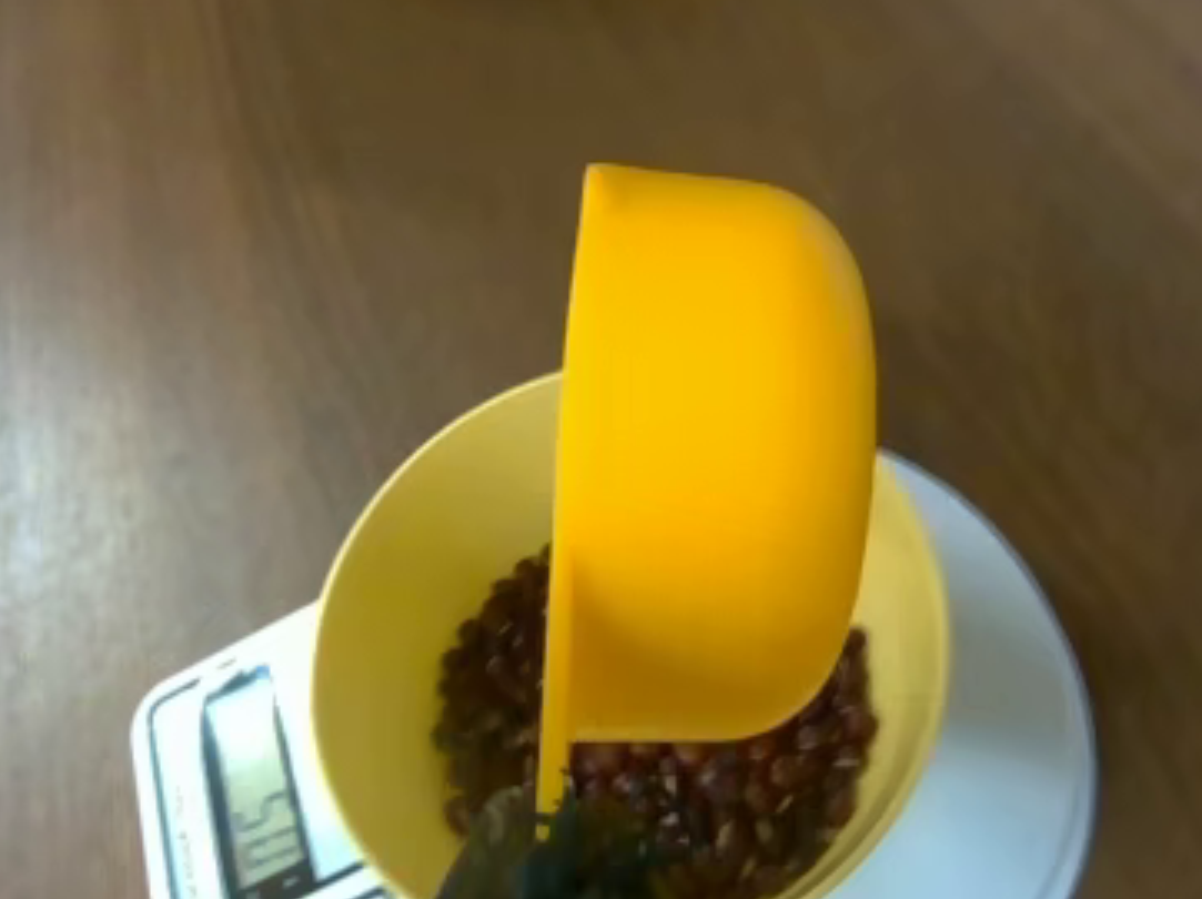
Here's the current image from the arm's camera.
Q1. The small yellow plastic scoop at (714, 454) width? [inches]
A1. 1.1 in.

